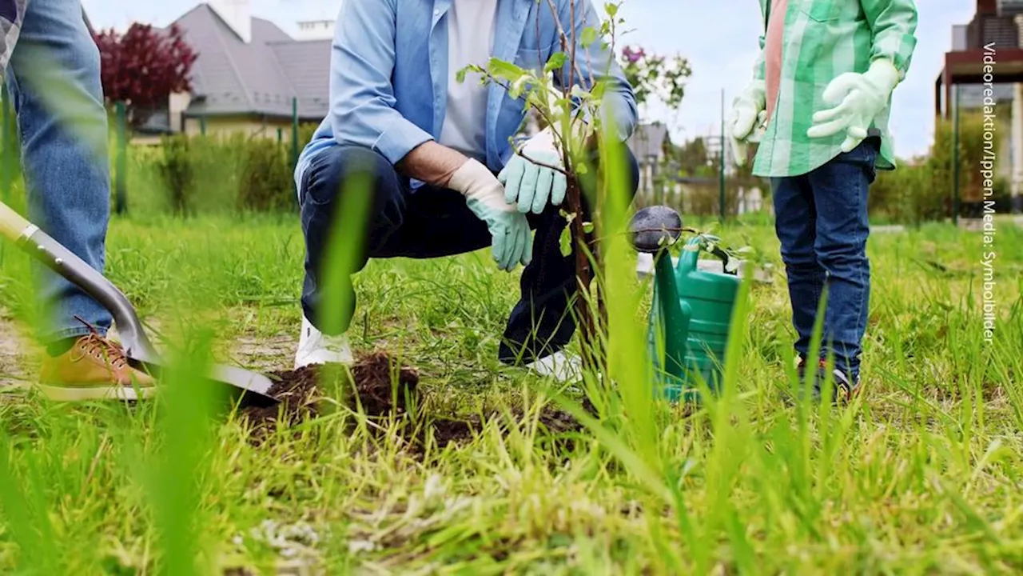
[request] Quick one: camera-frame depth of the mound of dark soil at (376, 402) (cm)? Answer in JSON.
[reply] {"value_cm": 243.4}
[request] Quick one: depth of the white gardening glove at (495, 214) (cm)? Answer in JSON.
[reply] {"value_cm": 279.8}
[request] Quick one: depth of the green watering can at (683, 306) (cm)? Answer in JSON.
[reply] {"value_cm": 278.2}
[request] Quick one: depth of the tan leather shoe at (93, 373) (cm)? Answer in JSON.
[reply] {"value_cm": 276.9}
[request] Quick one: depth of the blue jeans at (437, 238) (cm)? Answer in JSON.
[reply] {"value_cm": 316.6}
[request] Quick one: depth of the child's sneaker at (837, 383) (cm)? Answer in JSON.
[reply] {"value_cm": 291.7}
